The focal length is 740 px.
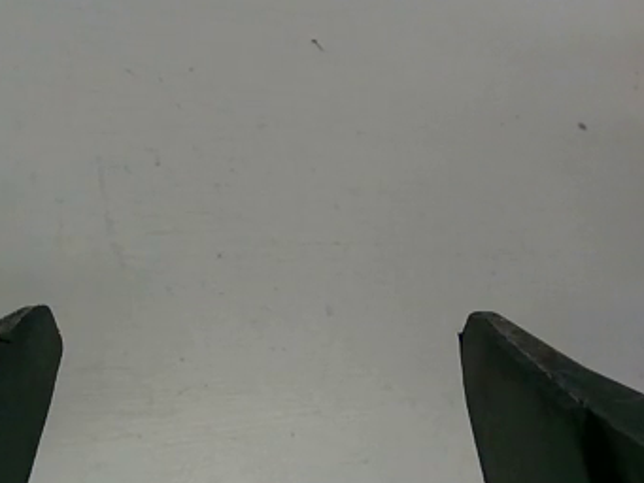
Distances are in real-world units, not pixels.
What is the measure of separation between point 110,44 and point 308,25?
0.432 feet

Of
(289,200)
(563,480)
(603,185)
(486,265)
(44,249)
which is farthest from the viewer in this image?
(603,185)

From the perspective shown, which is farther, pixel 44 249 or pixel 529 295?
pixel 529 295

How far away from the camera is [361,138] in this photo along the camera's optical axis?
18.56 inches

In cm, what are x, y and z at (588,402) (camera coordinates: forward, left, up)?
(9.6, -3.4, -2.1)

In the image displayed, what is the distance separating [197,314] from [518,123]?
27.0cm

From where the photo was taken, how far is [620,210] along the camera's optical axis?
531 mm

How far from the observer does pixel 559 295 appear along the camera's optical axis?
1.591 ft

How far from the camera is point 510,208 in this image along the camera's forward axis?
495 mm

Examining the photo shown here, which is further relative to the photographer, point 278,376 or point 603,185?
point 603,185

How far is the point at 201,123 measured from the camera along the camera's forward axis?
43.4 centimetres

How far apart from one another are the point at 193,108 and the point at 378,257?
14.1 centimetres

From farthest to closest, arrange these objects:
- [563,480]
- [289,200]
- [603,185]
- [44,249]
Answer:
[603,185]
[289,200]
[44,249]
[563,480]

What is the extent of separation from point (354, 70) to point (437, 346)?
0.611ft

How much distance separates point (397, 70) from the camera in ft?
1.65

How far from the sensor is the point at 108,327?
0.37 m

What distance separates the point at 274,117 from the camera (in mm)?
453

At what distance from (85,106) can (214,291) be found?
0.418 feet

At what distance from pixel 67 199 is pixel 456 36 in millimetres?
298

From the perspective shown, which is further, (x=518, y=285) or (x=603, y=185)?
(x=603, y=185)

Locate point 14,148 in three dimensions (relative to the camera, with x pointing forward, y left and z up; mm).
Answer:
(387, 165, 50)

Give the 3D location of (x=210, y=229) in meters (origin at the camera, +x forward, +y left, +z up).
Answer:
(0.413, 0.062, 0.007)

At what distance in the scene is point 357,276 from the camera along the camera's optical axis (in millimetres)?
436
